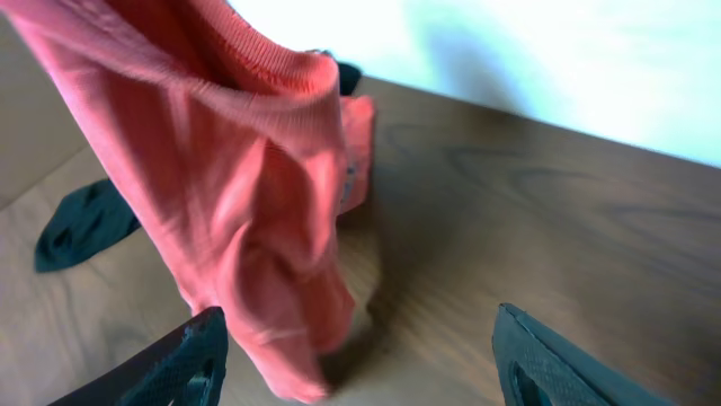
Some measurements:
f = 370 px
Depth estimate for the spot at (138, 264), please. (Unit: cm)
It's 54.3 centimeters away.

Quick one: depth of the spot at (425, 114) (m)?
It's roughly 0.575 meters from the lens.

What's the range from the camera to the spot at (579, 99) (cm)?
44.5 centimeters, roughly.

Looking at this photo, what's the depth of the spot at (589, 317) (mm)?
I'd estimate 345 millimeters.

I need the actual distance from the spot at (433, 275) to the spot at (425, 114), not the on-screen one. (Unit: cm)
Roughly 27.5 centimeters in a straight line.

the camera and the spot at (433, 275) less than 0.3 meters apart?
Nope

